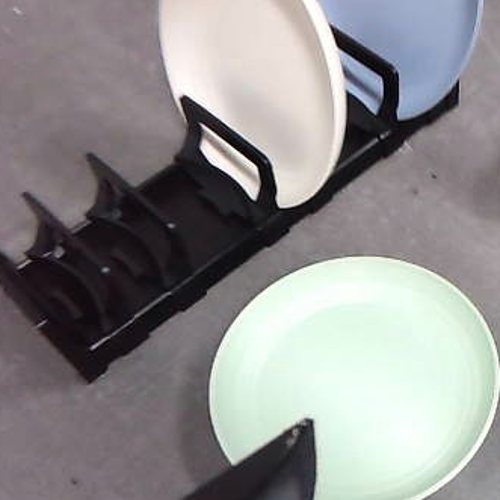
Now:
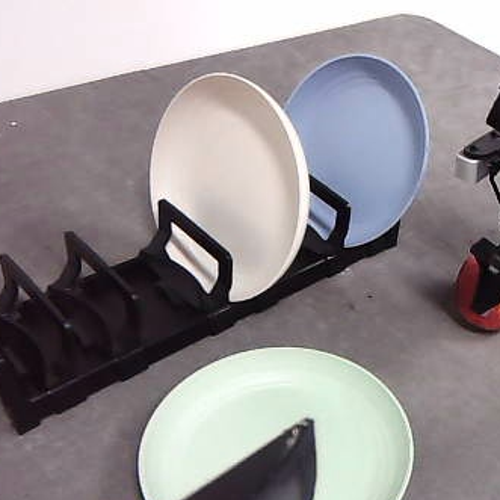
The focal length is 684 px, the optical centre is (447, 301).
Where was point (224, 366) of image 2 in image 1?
[282, 288]
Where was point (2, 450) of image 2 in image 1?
[75, 402]
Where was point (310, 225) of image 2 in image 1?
[356, 98]
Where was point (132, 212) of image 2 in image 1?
[160, 103]
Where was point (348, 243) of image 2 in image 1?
[401, 116]
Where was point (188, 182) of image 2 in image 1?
[206, 69]
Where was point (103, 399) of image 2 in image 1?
[166, 334]
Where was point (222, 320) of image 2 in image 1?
[275, 230]
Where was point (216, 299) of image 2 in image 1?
[264, 208]
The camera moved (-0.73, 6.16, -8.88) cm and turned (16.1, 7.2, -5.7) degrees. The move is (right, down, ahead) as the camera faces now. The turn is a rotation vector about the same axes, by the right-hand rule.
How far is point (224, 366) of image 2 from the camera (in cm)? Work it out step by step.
Match in image 1: (282, 288)
Lens distortion: small
Corrected for the turn = (282, 288) rotated by (-16.1, -7.2, 5.7) degrees = (173, 465)
Parallax in y = 465 - 366 = 99 px
Pixels from centre = 465 - 301 = 164 px
Depth = (focal length * move down - pixels from centre * move ahead) / parallax = (684 * 6.16 - 164 * (-8.88)) / 99 = (4213.44 - (-1456.32)) / 99 = 5669.76 / 99 = 57.3 cm
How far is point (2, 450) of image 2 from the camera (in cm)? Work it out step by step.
Match in image 1: (75, 402)
Lens distortion: small
Corrected for the turn = (75, 402) rotated by (-16.1, -7.2, 5.7) degrees = (-104, 581)
Parallax in y = 581 - 450 = 131 px
Pixels from centre = 581 - 301 = 280 px
Depth = (focal length * move down - pixels from centre * move ahead) / parallax = (684 * 6.16 - 280 * (-8.88)) / 131 = (4213.44 - (-2486.4)) / 131 = 6699.84 / 131 = 51.1 cm
